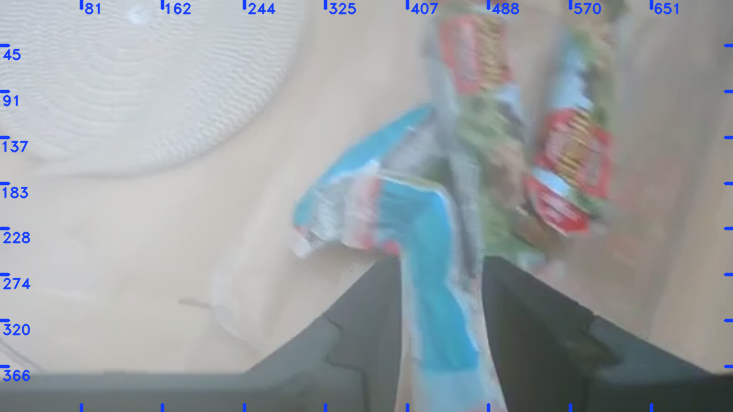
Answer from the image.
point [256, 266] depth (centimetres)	22
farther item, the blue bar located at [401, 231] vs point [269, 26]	point [269, 26]
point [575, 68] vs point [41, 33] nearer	point [575, 68]
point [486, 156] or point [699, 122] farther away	point [699, 122]
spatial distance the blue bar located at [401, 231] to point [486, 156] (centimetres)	5
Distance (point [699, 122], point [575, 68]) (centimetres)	8
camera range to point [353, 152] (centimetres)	20
